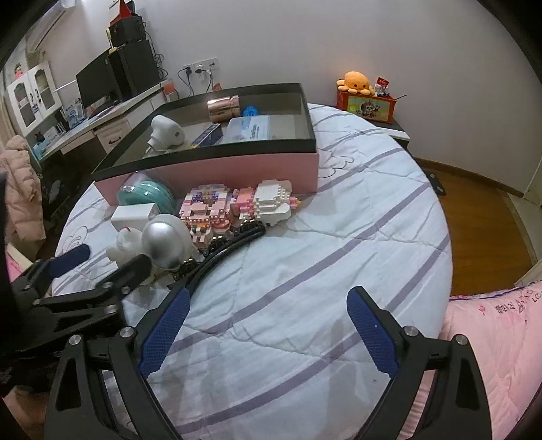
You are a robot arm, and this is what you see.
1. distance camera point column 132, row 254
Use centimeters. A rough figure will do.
Approximately 13 centimeters.
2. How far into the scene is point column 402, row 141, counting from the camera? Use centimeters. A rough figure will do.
It's roughly 87 centimeters from the lens.
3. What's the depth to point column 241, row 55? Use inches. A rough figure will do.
Its depth is about 36 inches.
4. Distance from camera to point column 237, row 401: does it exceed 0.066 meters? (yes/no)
yes
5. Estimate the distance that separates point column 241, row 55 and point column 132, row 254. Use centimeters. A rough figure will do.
About 134 centimeters, straight-line.
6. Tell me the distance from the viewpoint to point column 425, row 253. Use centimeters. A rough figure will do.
I'd estimate 14 centimeters.
